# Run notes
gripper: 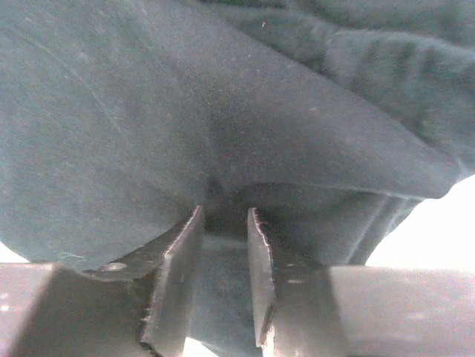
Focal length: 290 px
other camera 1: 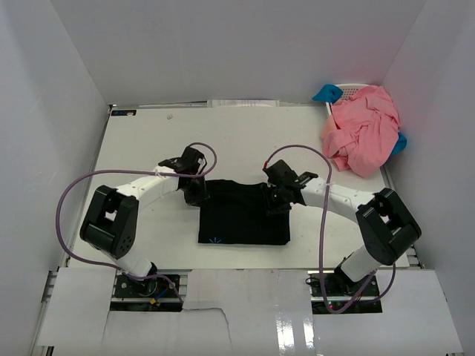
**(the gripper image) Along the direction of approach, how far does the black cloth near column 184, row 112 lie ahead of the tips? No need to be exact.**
The black cloth near column 184, row 112: 2 cm.

